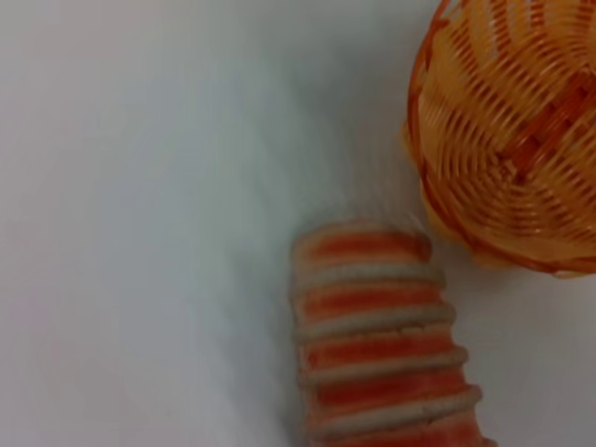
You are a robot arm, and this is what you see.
Which is farther out, the point seen at (377, 340) or the spot at pixel (491, 179)? -> spot at pixel (491, 179)
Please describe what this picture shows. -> The picture shows part of a round woven basket at the upper right and a blurry, ridged object with orange-red and greyish bands below it, both on a pale surface.
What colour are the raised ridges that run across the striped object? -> Greyish beige.
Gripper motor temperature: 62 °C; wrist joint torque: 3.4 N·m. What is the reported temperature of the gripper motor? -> The gripper motor temperature is reported as 62 °C.
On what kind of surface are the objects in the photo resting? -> The objects are resting on a plain, whitish surface.
Estimate the distance from the camera to the basket seen at (517, 130). Measure in cm. Leave out the unit. -> 24.7
